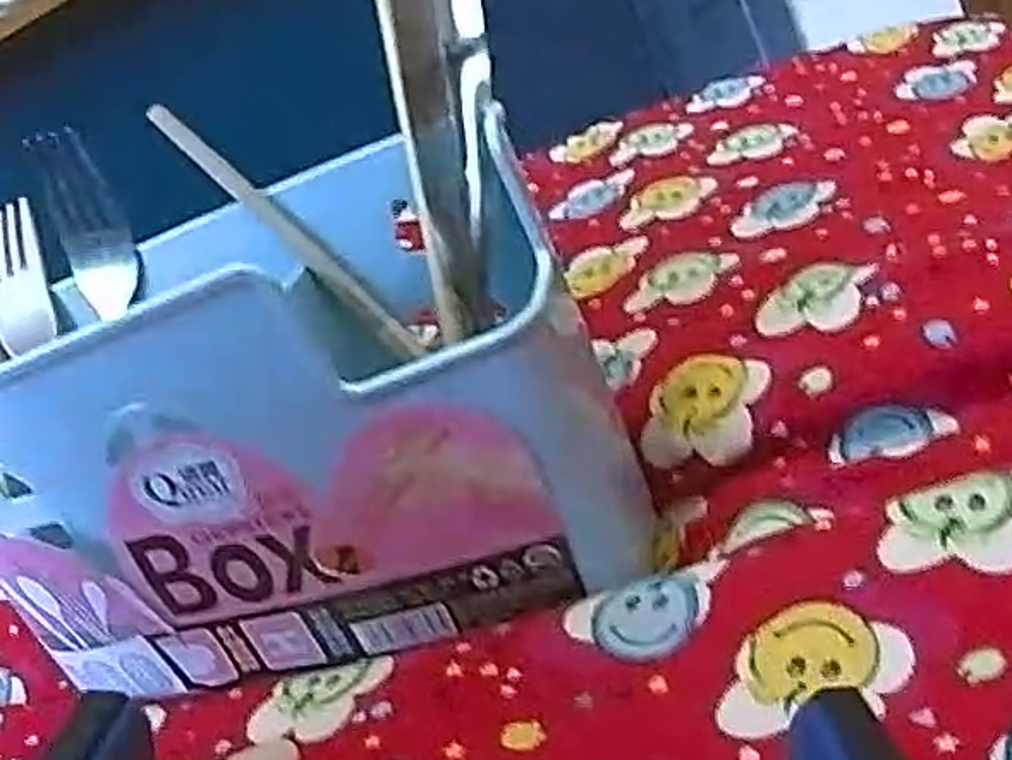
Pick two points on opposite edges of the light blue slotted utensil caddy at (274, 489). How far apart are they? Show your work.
Real size ≈ 13.0 cm
Edges: (175, 228), (341, 664)
Size in pixels = √((341 − 175)² + (664 − 228)²) = 467 px
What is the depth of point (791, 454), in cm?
28.2
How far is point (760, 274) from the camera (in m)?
0.33
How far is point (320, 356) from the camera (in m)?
0.23
